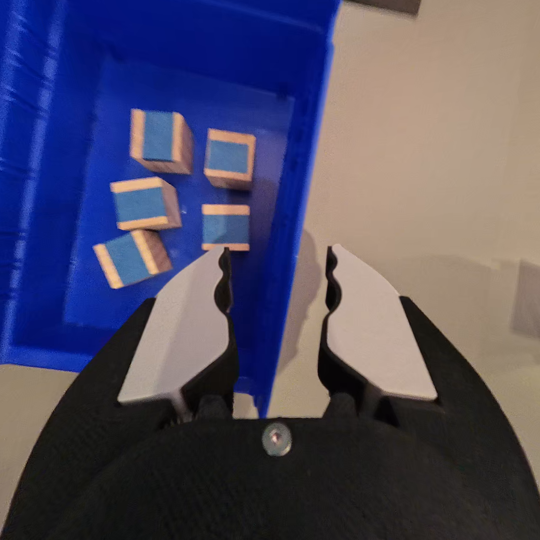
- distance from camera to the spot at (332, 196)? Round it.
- 26 cm.
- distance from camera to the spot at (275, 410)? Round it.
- 28 cm.
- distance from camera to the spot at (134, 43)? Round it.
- 22 cm.
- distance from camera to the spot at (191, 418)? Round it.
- 7 cm.
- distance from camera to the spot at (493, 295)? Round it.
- 31 cm.
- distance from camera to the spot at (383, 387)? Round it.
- 6 cm.
